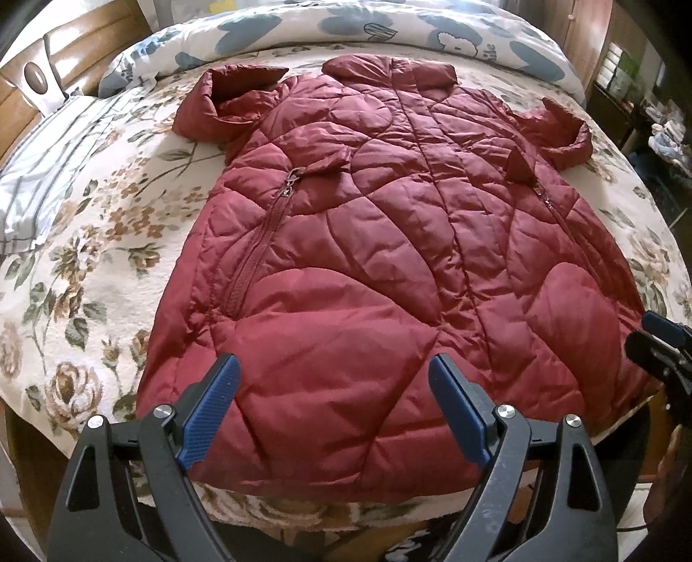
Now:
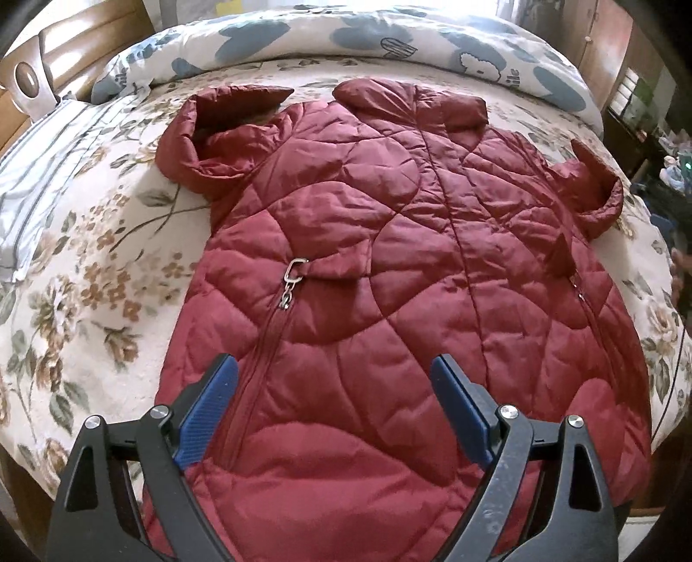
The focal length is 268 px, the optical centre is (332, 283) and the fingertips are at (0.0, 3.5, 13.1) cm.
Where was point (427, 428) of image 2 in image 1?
[405, 265]
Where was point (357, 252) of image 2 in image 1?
[339, 151]
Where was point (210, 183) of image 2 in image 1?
[226, 130]
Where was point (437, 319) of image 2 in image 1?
[405, 193]
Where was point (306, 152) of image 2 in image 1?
[301, 105]
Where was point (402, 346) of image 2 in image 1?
[378, 210]
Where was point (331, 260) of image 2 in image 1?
[321, 162]
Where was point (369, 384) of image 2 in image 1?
[352, 232]
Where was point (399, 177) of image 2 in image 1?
[374, 116]
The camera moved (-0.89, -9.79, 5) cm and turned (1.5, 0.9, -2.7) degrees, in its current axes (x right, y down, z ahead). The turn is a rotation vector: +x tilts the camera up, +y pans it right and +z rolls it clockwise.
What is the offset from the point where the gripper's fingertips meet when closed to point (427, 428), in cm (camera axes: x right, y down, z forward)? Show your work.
Match in image 1: (405, 265)
Lens distortion: too large to triangulate
Depth by eye ≈ 14.6 cm
Right of the camera ≈ 6.0 cm
Down from the camera ≈ 9.3 cm
Offset = (right, down, depth) − fingertips = (6.0, 9.3, 14.6) − (0.0, 3.5, 13.1) = (6.0, 5.8, 1.5) cm
Between the fingers? no
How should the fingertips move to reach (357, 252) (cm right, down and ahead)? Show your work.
Match in image 1: (339, 151)
Lens distortion: too large to triangulate
Depth by eye ≈ 19.3 cm
Right of the camera = (x − centre x) × depth ÷ focal length = (357 − 332) × 19.3 ÷ 268 = 1.8 cm
Down from the camera = (y − centre y) × depth ÷ focal length = (252 − 283) × 19.3 ÷ 268 = -2.2 cm
Offset = (right, down, depth) − fingertips = (1.8, -2.2, 19.3) − (0.0, 3.5, 13.1) = (1.8, -5.7, 6.2) cm
Between the fingers? no
